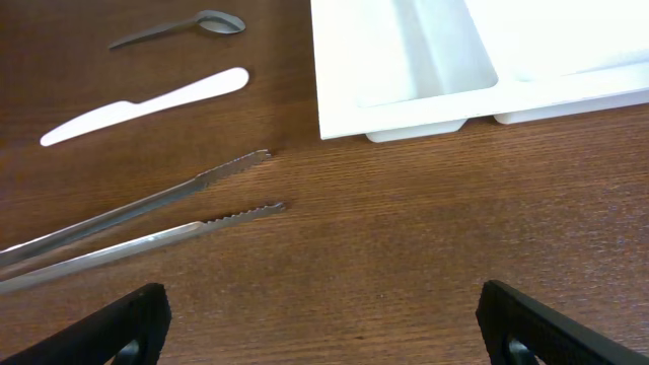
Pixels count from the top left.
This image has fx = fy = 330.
Is 'go left' good advice for getting the gripper to the thin metal utensil near (x=195, y=228), judging by the camera view?
yes
If you had to nudge the spoon near (x=221, y=23) out of the gripper's reach, which direction, right or left, in the camera frame would you nudge it?
left
A caption banner slides in from one edge of the photo. From which edge, top or bottom, must it come to cover the white plastic knife near (x=224, y=82) before the spoon near (x=221, y=23)?
bottom
In a left-right flipped copy of this image, is the white plastic knife near (x=224, y=82) to the right or left of the gripper?
right
